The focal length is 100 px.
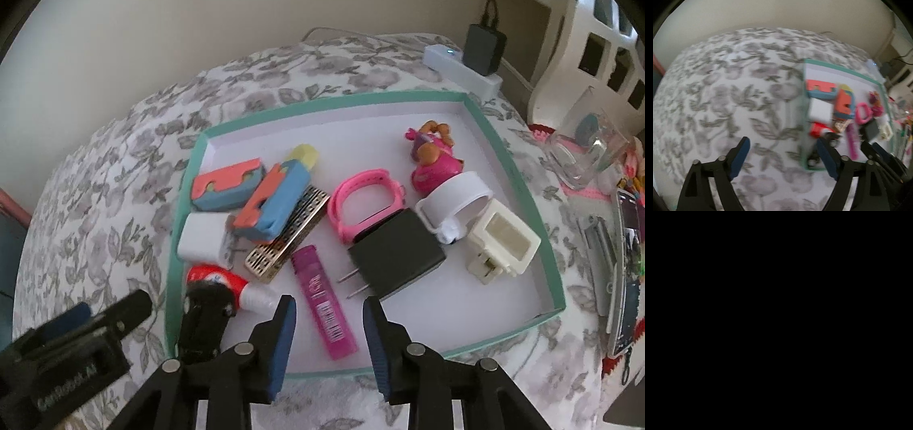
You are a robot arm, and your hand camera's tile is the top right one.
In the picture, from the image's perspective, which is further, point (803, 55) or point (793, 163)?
point (803, 55)

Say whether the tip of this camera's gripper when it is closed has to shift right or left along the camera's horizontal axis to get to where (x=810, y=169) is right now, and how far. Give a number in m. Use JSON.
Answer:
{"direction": "right", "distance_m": 0.045}

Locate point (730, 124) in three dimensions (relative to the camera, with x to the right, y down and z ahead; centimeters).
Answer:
(-10.3, 2.5, 18.0)

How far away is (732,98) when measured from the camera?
0.199m

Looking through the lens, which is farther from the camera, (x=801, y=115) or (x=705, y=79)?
(x=705, y=79)

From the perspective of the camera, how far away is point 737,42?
0.280 metres

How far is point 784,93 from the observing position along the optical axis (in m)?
0.207

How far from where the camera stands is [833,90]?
0.622 feet

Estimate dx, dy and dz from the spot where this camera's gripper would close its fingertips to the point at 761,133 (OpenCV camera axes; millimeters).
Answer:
(-37, 5, 46)

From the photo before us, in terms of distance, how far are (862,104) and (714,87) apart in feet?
1.233

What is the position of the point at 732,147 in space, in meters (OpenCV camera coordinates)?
(-0.095, 0.068, 0.164)

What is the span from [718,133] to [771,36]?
0.359 m

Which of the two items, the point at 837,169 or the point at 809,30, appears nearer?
the point at 837,169

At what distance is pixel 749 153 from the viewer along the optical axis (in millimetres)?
162

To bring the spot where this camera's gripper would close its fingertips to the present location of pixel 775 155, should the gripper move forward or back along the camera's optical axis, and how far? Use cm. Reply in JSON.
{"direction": "forward", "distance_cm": 3.3}

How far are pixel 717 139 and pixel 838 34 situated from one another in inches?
23.97

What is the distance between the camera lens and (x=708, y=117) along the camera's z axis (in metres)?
0.181

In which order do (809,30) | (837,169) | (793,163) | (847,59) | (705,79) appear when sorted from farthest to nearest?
(809,30), (847,59), (705,79), (793,163), (837,169)

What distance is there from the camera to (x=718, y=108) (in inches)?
7.49

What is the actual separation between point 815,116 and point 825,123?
23 mm

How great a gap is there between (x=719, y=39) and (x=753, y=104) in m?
0.424

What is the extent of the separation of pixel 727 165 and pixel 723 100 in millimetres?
175

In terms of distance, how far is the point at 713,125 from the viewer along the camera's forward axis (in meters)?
0.176

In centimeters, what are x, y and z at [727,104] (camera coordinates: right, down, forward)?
(-12.0, -1.7, 19.4)

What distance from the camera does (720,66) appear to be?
0.769ft

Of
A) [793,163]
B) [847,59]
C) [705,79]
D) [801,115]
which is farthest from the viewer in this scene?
[847,59]

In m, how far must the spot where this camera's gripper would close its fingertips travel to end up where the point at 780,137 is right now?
0.046
